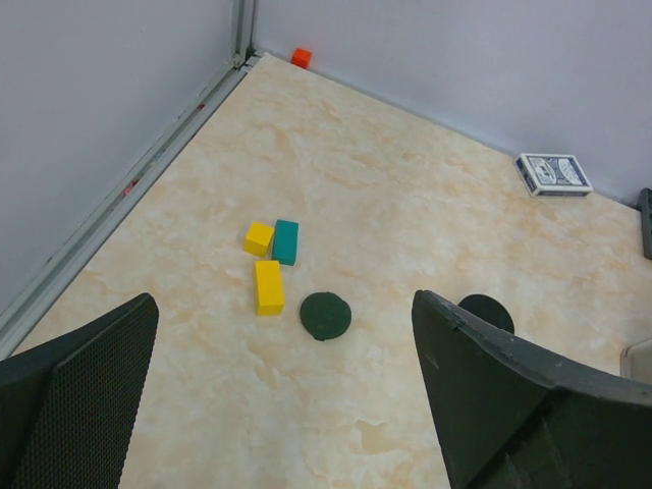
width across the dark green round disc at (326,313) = 5.1 cm
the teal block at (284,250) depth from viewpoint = 47.6 cm
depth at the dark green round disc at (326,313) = 44.9 cm
